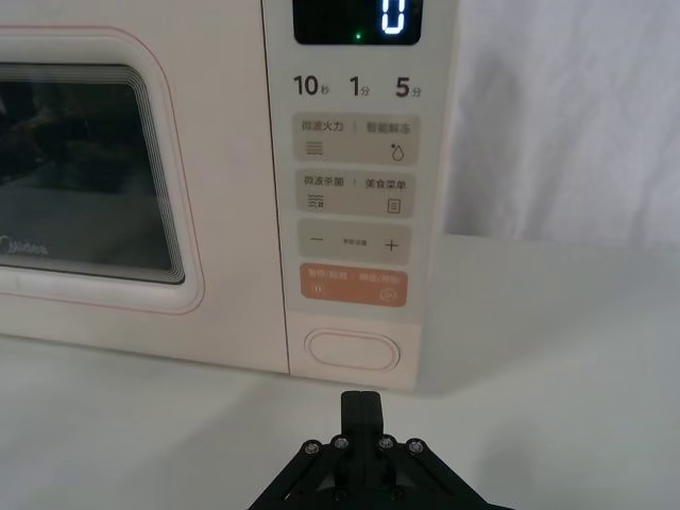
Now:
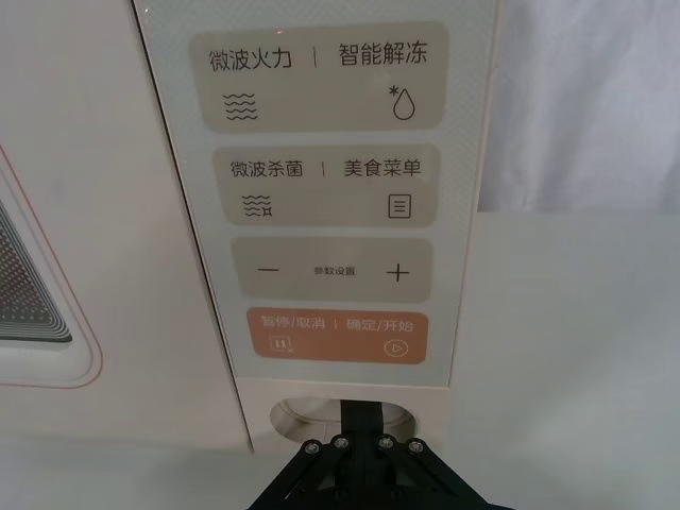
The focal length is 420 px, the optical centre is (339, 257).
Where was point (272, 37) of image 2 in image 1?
[334, 116]
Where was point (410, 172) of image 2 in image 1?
[400, 187]
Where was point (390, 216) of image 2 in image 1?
[388, 211]
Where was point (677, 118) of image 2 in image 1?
[638, 172]
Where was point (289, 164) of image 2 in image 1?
[336, 179]
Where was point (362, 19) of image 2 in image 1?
[379, 112]
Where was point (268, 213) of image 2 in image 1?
[321, 205]
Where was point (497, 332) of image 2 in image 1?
[470, 319]
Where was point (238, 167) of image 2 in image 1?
[308, 179]
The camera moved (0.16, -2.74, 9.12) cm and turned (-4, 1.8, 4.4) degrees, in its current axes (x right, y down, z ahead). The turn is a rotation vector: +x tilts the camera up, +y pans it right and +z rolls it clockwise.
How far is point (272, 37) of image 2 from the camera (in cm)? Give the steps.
In image 1: (334, 116)
Lens distortion: small
Corrected for the turn = (334, 116) rotated by (4, -1.8, -4.4) degrees = (308, 84)
Disparity in y = 84 - 37 = 47 px
Pixels from centre = 84 - 257 = -173 px
Depth = (focal length * move down - pixels from centre * move ahead) / disparity = (420 * (-2.74) - (-173) * 9.12) / 47 = (-1150.8 - (-1577.76)) / 47 = 426.96 / 47 = 9.1 cm
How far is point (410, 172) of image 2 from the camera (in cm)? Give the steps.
In image 1: (400, 187)
Lens distortion: small
Corrected for the turn = (400, 187) rotated by (4, -1.8, -4.4) degrees = (381, 153)
Disparity in x = 381 - 410 = -29 px
Pixels from centre = 381 - 339 = 42 px
Depth = (focal length * move right - pixels from centre * move ahead) / disparity = (420 * 0.16 - 42 * 9.12) / (-29) = (67.2 - 383.04) / (-29) = -315.84 / (-29) = 10.9 cm
